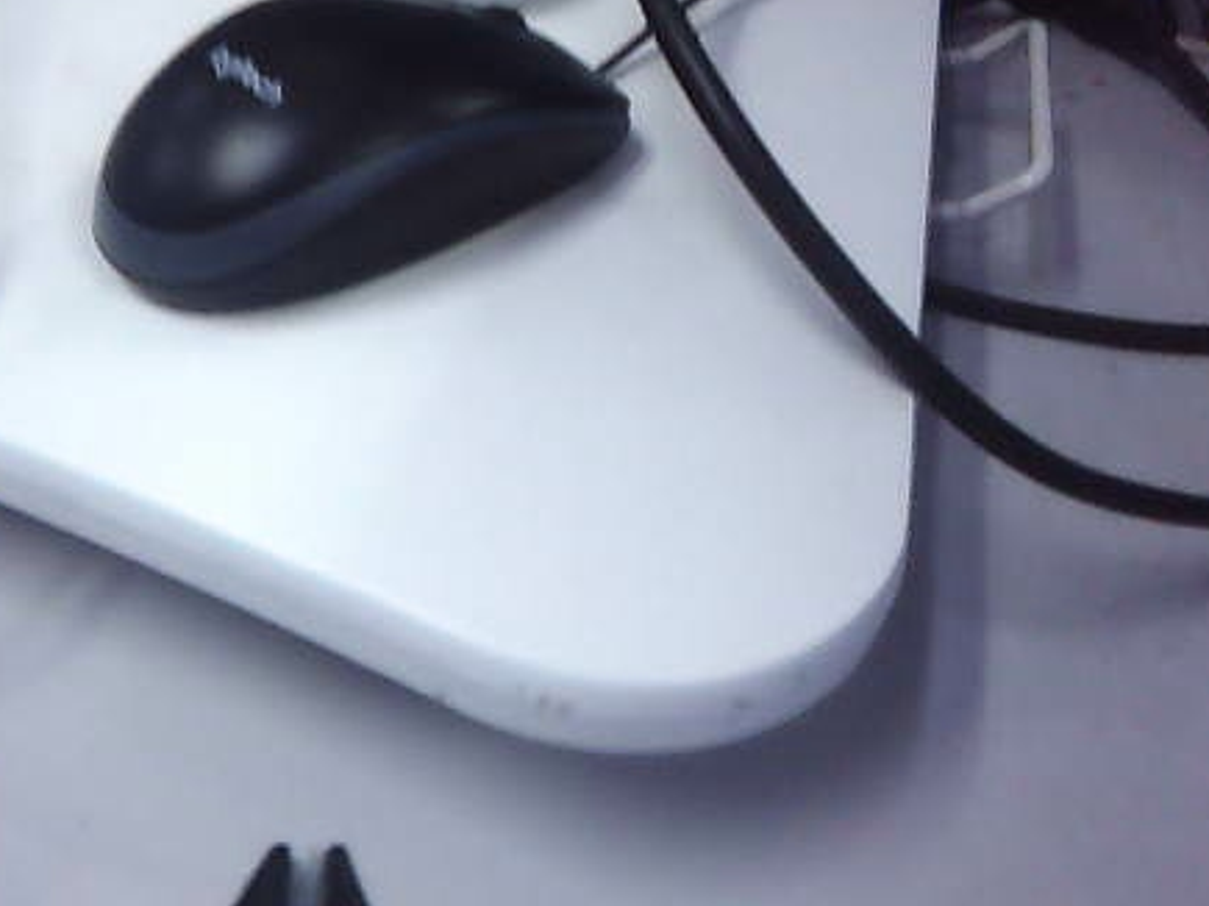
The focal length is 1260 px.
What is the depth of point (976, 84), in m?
0.402
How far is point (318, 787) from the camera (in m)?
0.209
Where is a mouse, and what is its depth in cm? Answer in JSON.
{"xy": [334, 137], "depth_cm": 21.2}
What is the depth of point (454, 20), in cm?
23.8
